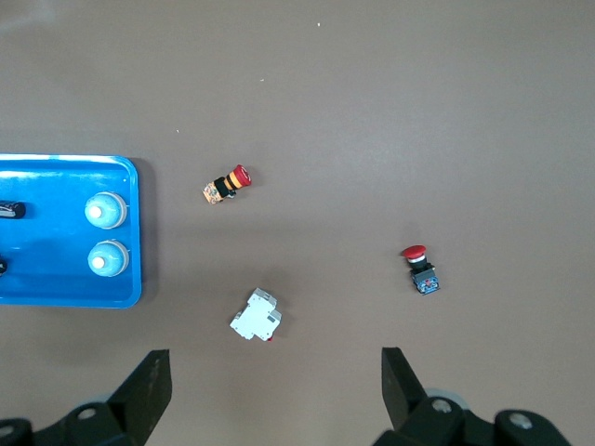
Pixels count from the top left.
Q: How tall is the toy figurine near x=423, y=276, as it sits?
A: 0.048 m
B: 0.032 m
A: B: 0.032 m
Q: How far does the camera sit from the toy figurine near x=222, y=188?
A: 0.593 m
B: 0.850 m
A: A: 0.593 m
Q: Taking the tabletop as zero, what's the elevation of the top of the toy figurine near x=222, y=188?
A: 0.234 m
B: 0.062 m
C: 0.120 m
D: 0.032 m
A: D: 0.032 m
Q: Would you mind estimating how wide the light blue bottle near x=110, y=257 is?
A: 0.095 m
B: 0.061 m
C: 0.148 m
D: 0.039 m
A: B: 0.061 m
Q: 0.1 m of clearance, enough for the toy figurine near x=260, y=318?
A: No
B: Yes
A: B: Yes
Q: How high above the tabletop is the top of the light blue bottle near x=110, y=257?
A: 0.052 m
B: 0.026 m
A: A: 0.052 m
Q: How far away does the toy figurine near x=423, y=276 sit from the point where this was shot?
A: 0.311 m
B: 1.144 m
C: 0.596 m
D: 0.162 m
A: C: 0.596 m
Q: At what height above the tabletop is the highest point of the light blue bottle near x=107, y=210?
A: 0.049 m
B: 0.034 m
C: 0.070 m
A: A: 0.049 m
